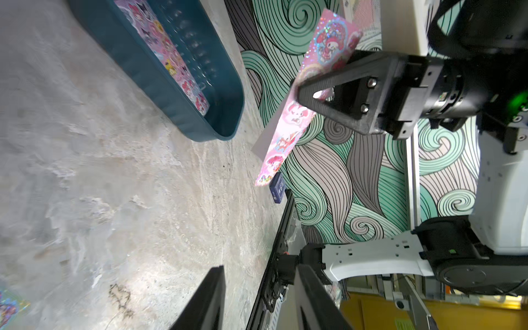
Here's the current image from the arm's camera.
Q: Left or right of the claw is the shallow dark teal plastic tub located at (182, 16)?
A: Left
Q: Would a 75 cm advance of the TCP along its approach vector fall short of the shallow dark teal plastic tub?
A: No
Q: Relative to the claw's center line in the wrist camera, how far up or down is the shallow dark teal plastic tub? No need to be exact.
A: Up 16 cm
